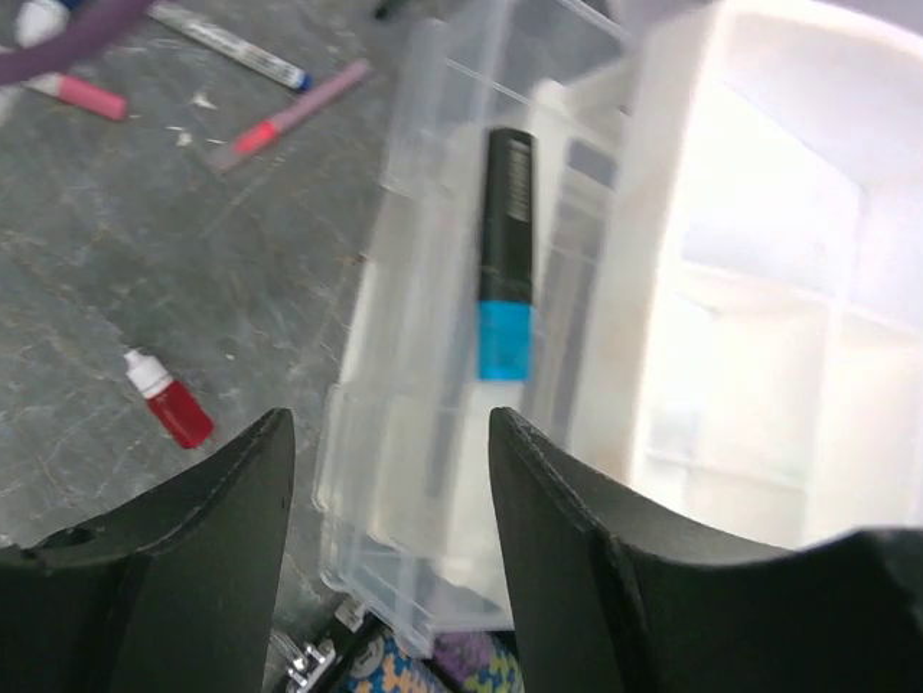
Input: So, the white compartment organizer at pixel (x=776, y=288) or the blue-capped marker at pixel (x=505, y=270), which would you say is farther from the gripper's fingertips?
Output: The white compartment organizer.
Input: Which object is closer to the gripper's fingertips in 3D space, the red bottle or the pink marker at pixel (x=271, y=129)?
Output: The red bottle.
